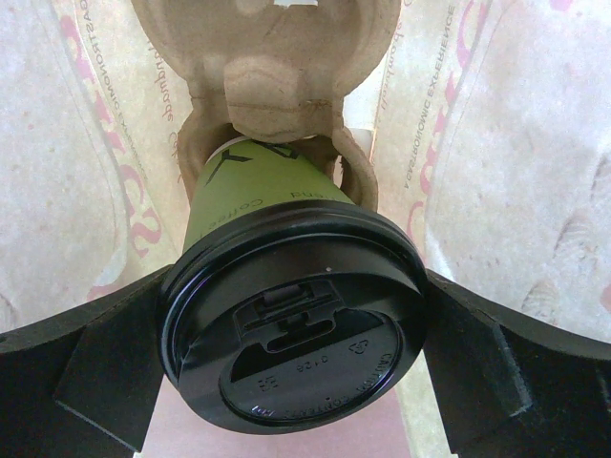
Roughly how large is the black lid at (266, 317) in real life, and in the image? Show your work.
Real size ≈ 7.7 cm
Opposite edges: (159, 317), (423, 317)
Size in the image = 423 - 159 = 264 px
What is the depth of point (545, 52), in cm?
20.8
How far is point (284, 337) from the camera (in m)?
0.10
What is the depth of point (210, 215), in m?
0.13
